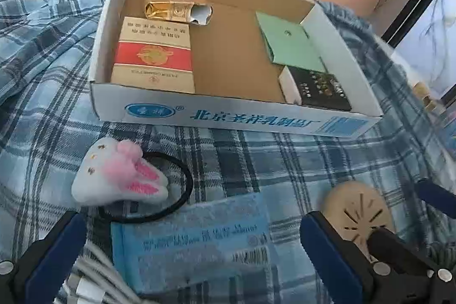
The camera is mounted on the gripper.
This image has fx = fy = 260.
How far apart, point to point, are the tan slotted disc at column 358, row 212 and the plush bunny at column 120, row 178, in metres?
Around 0.17 metres, point to point.

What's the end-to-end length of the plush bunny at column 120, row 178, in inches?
Around 2 inches long.

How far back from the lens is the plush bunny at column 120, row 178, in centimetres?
Depth: 13 centimetres.

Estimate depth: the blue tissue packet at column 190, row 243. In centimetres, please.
It's roughly 12 centimetres from the lens.

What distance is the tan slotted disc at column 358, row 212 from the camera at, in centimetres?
Looks like 16 centimetres.

